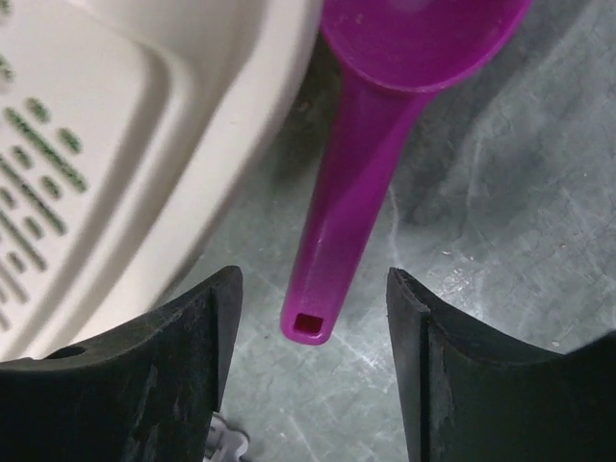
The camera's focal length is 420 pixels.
Question: Point (291, 222) — depth? No need to be exact.
Answer: I'd estimate 18 cm.

Question: Distance from camera: which is greater, point (261, 228) or point (76, 158)?
Answer: The farther one is point (261, 228).

Question: Say the depth of the magenta scoop at pixel (368, 192). No need to be exact.
Answer: Close to 13 cm.

